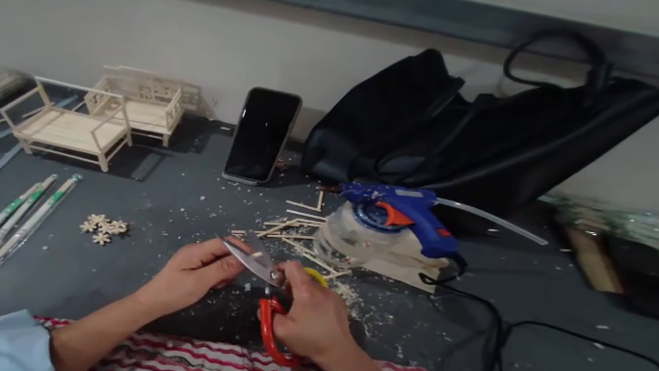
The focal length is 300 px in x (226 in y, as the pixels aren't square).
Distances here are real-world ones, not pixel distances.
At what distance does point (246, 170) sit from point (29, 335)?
0.388 m

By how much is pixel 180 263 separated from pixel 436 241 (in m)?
0.235

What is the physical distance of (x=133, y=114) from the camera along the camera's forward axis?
18.59 inches

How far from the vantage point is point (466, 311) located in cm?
43.9

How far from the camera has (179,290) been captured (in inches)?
8.64

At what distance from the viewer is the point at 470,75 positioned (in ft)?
1.905

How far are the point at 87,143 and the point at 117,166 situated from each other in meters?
0.063

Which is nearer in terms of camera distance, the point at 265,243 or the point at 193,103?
the point at 265,243

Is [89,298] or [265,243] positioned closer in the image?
[89,298]

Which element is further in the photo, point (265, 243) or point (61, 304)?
point (265, 243)

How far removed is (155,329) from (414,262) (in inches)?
14.72

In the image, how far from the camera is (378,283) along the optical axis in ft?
1.381

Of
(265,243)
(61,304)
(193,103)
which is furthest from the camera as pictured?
(193,103)

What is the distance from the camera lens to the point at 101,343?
18.4cm

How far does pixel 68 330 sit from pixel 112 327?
1.50 inches

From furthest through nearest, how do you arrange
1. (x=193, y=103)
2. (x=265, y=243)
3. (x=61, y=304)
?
(x=193, y=103) > (x=265, y=243) > (x=61, y=304)

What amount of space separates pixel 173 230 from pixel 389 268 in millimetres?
303

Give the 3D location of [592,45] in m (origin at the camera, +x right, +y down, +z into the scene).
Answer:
(0.241, -0.169, 0.474)

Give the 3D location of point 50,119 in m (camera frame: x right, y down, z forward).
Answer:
(-0.413, -0.147, 0.401)

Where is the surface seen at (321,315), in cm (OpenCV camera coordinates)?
(-0.2, 15.4, 26.6)

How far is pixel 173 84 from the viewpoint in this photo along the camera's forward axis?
509 mm

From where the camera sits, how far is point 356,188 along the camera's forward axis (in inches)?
13.76

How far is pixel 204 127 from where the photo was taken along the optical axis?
583mm
